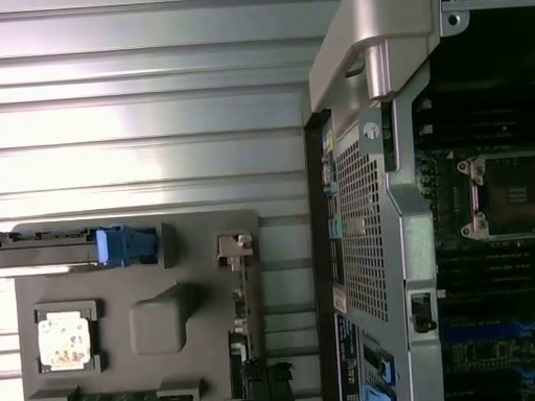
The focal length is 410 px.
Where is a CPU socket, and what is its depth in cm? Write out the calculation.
Position in the image: (517, 187)
Edges: (513, 151), (517, 238)
Apparent span = √((517 - 513)² + (238 - 151)²) = 87 px
Actual span ≈ 7.5 cm
Depth = focal length · actual span / apparent span = 410 · 7.5 / 87 = 35.3 cm
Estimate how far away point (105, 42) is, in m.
0.363
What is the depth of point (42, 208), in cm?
36.7
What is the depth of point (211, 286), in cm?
36.6
